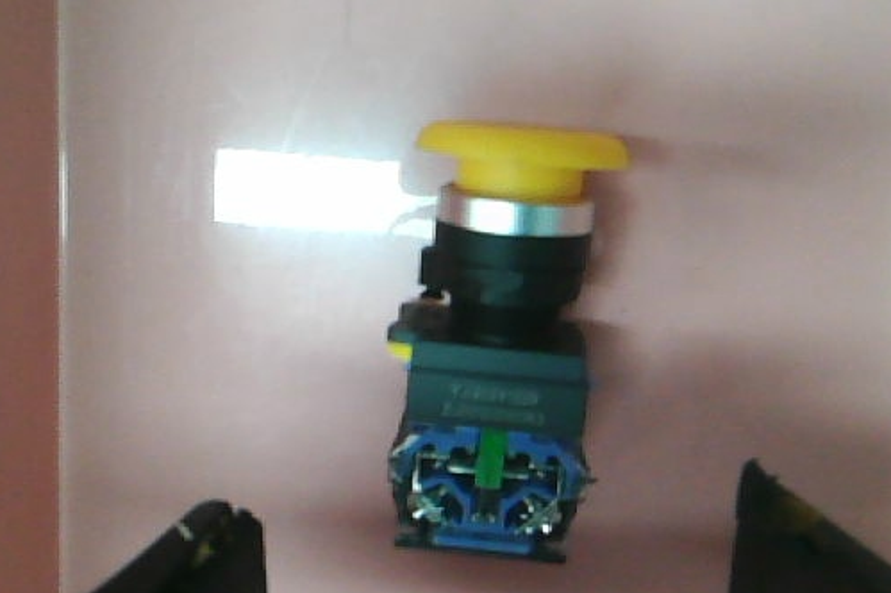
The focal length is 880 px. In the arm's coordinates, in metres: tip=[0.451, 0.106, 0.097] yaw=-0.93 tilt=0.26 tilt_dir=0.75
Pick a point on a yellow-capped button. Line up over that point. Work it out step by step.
Yellow-capped button: at (509, 161)
Spot straight below the gripper: (501, 474)
Gap right in the picture ≈ 0.003 m
Gap up in the picture ≈ 0.055 m
Picture right, in the arm's axes = (cos(yaw), sin(yaw)) = (cos(-0.93), sin(-0.93)) = (0.598, -0.802)
Picture up, in the arm's axes = (-sin(yaw), cos(yaw)) = (0.802, 0.598)
Move = gap right × picture right + gap up × picture up = 0.003 × (0.598, -0.802) + 0.055 × (0.802, 0.598) = (0.046, 0.030) m
Target = tip + move = (0.451, 0.106) + (0.046, 0.030) = (0.497, 0.136) m
Length of the move = √(0.046² + 0.030²) = 0.055 m
Lined up before moving (within 0.02 m)? 0.055 ≥ 0.02, so no
